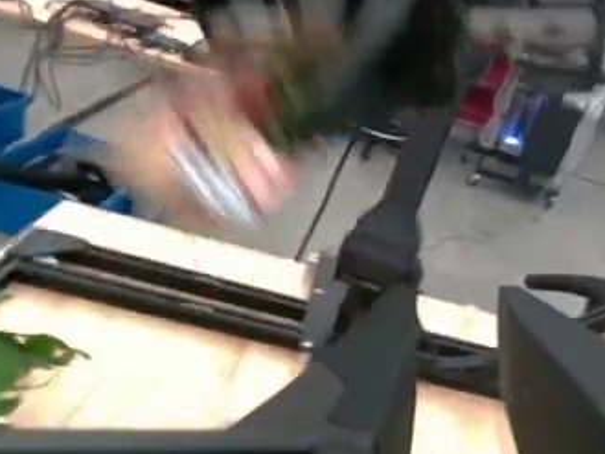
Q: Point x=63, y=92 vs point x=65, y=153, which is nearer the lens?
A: Point x=65, y=153
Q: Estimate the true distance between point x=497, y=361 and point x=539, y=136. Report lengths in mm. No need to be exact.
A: 3719 mm
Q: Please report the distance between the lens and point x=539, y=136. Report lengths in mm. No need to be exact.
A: 3980 mm
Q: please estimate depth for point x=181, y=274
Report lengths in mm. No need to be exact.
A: 717 mm
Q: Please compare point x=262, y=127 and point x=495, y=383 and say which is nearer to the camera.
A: Point x=262, y=127
